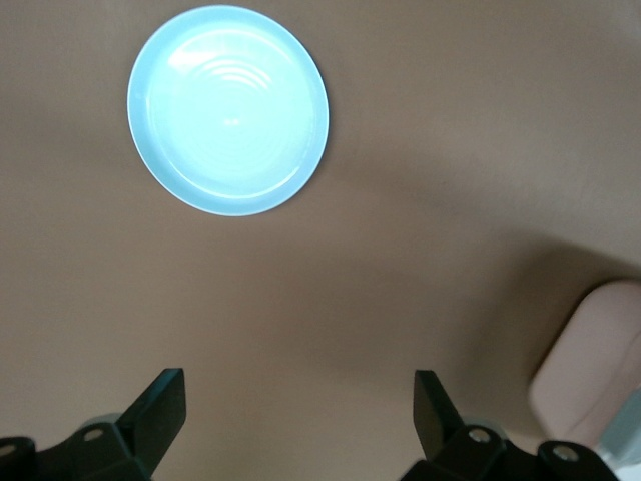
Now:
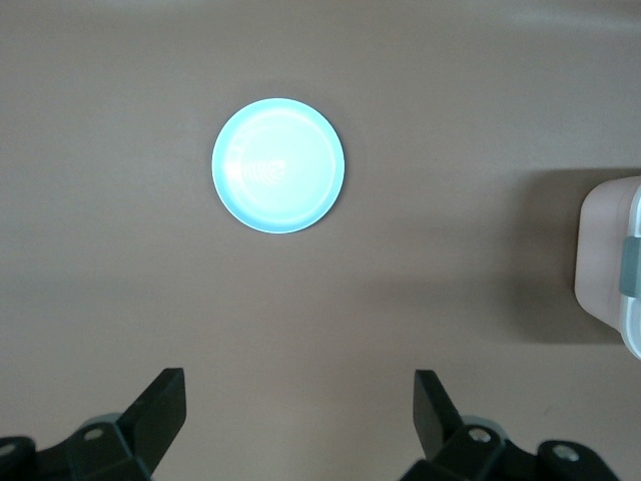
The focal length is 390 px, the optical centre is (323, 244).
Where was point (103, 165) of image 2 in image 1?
out of view
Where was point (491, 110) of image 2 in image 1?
[539, 144]
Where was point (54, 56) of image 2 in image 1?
out of view
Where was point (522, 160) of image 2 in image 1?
[545, 221]
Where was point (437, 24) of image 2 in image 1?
out of view
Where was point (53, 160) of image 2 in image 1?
out of view
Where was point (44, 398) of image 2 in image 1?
out of view
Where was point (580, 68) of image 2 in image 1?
out of view
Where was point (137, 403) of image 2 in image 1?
on the gripper
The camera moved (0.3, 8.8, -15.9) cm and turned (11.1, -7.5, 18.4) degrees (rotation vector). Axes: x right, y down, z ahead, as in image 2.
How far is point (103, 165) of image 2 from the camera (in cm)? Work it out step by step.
Match in image 1: out of view, so can't triangulate
Depth by eye: about 56.2 cm
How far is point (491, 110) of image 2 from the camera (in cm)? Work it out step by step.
Match in image 1: (539, 144)
Lens distortion: small
With the camera's turn undone = (539, 144) rotated by (-11.1, 7.5, -18.4) degrees = (564, 143)
Parallax in x = 564 - 491 = 73 px
Pixels from centre = 564 - 323 = 241 px
Depth = (focal length * move right - pixels from centre * move ahead) / parallax = (390 * 0.3 - 241 * (-15.9)) / 73 = (117 - (-3831.9)) / 73 = 3948.9 / 73 = 54.1 cm
